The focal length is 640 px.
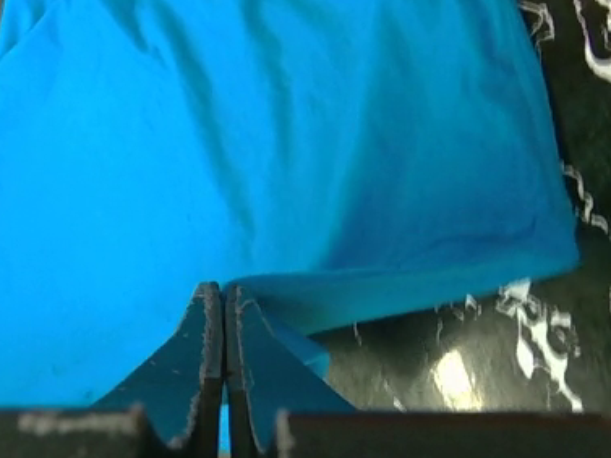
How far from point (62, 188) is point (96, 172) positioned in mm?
42

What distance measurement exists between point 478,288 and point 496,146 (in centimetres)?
6.1

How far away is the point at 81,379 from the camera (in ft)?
1.474

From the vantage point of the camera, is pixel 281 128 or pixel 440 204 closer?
pixel 440 204

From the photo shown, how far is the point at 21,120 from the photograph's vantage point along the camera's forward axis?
472mm

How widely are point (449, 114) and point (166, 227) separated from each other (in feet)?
0.619

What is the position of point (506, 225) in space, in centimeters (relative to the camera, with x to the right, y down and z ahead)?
(8.4, -0.2, 28.0)

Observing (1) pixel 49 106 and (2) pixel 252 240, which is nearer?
(2) pixel 252 240

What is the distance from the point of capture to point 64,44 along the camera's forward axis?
42.7cm

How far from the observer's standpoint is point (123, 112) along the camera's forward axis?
0.407 metres

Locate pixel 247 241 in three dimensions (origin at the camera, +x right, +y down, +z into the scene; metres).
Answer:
(-0.033, 0.007, 0.357)

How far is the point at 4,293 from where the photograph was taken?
49.8cm

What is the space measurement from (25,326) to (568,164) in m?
0.405

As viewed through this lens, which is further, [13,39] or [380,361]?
[13,39]

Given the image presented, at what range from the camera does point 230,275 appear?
14.46 inches

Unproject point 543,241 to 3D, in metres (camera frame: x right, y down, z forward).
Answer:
(0.096, 0.005, 0.271)

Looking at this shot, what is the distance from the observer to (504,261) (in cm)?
27.2

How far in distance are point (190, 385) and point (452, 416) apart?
56 mm

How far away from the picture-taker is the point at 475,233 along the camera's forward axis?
0.942 feet

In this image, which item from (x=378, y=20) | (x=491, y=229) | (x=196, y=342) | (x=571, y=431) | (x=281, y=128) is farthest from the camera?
(x=281, y=128)

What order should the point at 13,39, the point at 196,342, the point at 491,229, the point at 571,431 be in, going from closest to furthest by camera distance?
1. the point at 571,431
2. the point at 196,342
3. the point at 491,229
4. the point at 13,39

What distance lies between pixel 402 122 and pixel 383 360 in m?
0.118

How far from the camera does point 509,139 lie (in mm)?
278
